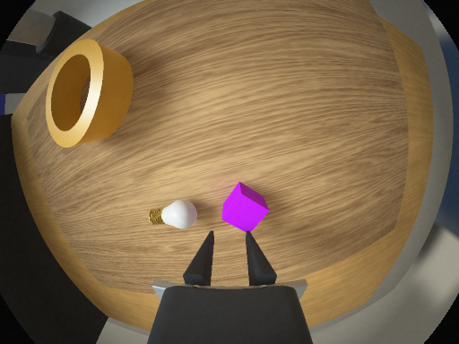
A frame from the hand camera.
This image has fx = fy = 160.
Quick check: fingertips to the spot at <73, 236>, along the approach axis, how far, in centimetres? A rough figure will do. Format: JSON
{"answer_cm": 4}
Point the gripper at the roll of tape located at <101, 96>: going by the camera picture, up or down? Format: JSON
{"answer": "up"}
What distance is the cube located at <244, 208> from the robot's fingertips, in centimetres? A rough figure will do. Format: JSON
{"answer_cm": 3}
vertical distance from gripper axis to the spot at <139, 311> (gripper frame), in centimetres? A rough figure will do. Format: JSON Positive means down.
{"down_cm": 34}
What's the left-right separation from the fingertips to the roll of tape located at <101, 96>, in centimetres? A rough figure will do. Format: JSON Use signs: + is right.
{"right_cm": -10}
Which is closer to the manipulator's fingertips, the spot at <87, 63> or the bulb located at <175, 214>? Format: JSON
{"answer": "bulb located at <175, 214>"}
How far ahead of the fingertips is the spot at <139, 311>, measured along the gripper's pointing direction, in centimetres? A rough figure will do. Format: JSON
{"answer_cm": 4}
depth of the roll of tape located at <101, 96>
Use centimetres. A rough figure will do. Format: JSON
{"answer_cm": 9}
